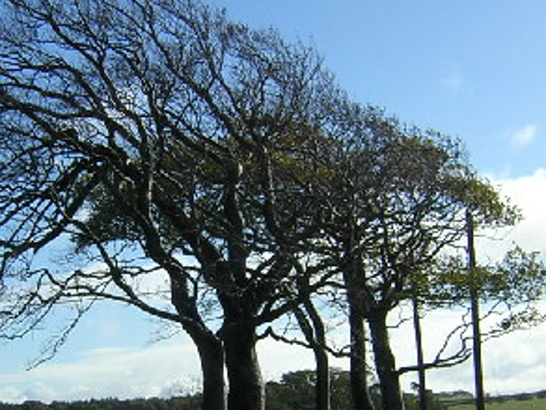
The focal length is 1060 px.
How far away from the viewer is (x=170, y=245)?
21899 mm

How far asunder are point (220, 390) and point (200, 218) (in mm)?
3522

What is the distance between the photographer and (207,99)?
69.6ft

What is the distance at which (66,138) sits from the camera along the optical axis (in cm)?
2033

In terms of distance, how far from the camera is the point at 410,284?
101 feet

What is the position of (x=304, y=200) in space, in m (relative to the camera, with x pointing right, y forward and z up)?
(0.67, 22.87, 0.10)

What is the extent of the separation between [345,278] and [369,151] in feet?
15.7

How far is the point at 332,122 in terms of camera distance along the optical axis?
2354 centimetres

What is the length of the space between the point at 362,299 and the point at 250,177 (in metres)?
6.09

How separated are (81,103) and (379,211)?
7.81 m

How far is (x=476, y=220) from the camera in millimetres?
32342

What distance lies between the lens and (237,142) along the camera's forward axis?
859 inches

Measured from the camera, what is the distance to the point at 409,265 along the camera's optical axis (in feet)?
96.6

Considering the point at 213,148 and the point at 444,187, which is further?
the point at 444,187

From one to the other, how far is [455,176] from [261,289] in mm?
9241

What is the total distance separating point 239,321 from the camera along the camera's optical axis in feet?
71.6

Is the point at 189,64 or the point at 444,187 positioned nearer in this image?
the point at 189,64

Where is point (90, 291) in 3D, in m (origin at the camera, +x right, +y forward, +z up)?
(-3.29, 18.84, -1.55)

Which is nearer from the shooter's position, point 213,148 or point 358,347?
point 213,148

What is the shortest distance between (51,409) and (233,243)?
47357 mm

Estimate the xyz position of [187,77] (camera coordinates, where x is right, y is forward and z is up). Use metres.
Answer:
(-1.67, 20.71, 2.47)
